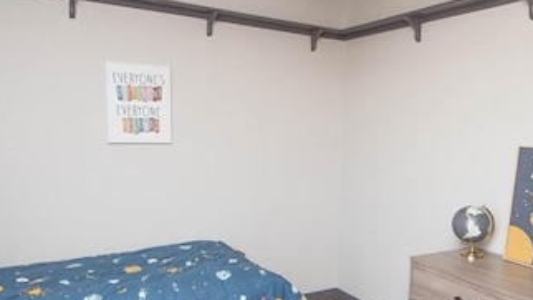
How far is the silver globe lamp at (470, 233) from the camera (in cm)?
267.0
